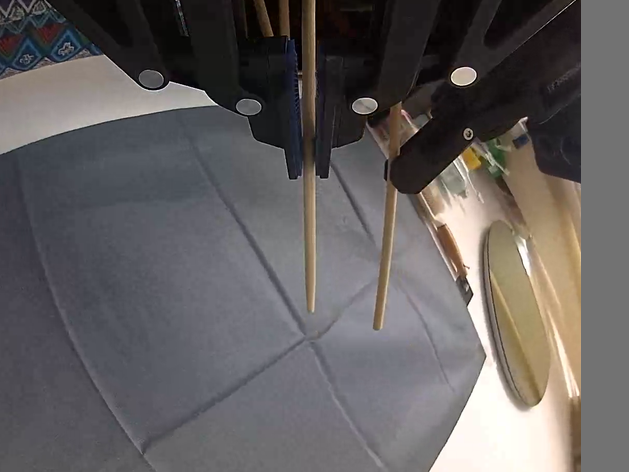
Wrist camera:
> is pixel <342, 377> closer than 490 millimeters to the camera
yes
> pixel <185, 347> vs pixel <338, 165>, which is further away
pixel <338, 165>
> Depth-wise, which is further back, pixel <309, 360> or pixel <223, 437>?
pixel <309, 360>
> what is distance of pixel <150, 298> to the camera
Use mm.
258 millimeters
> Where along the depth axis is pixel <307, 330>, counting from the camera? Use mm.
337 millimeters
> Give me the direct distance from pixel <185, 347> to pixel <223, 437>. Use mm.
89 millimeters
